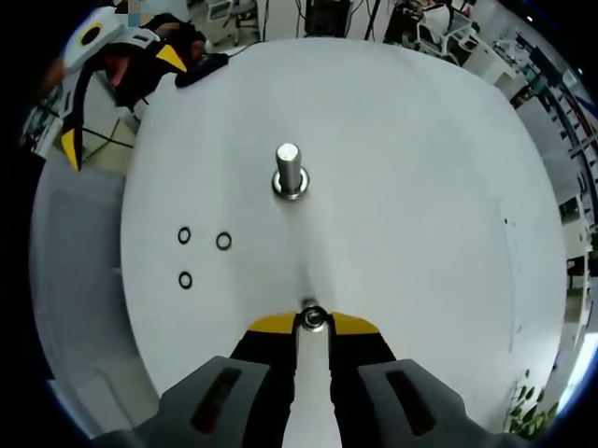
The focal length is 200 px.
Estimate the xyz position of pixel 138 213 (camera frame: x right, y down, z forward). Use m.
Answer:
(-0.218, -0.019, 0.190)

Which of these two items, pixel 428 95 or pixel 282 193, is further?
pixel 428 95

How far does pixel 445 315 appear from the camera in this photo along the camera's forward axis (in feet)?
0.57

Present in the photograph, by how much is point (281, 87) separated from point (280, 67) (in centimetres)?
6.4

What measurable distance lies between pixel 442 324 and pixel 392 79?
0.39 m

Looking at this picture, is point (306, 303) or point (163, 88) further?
point (163, 88)

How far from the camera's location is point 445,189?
0.21 m

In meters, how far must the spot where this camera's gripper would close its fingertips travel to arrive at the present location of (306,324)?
0.01

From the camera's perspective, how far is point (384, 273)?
0.18 metres

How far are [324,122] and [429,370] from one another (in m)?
0.33

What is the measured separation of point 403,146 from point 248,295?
0.828 feet

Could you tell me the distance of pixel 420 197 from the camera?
0.667ft

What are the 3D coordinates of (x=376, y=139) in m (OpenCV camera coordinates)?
(0.087, -0.110, 0.219)

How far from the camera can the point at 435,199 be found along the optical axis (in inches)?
8.03

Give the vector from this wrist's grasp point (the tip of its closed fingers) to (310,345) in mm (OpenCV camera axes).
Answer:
(1, 51, 40)

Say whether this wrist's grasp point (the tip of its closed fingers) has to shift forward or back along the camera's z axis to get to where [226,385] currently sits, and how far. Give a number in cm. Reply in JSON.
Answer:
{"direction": "back", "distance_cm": 8.4}

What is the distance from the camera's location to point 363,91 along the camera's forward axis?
24.0 centimetres

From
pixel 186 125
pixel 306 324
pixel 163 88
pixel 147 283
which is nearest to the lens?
pixel 306 324

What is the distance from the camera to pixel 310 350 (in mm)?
165

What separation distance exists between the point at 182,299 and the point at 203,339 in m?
0.05

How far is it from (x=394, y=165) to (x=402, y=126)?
0.08 meters

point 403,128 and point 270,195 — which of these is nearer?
point 270,195

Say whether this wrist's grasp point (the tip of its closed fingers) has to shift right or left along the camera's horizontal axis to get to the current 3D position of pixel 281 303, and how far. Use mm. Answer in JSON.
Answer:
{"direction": "left", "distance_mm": 27}

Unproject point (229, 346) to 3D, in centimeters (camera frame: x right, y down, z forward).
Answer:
(-7.7, 11.9, 16.3)

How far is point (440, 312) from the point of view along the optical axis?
6.85 inches

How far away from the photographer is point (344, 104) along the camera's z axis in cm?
23.1

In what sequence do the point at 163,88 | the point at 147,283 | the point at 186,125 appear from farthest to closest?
the point at 163,88, the point at 186,125, the point at 147,283
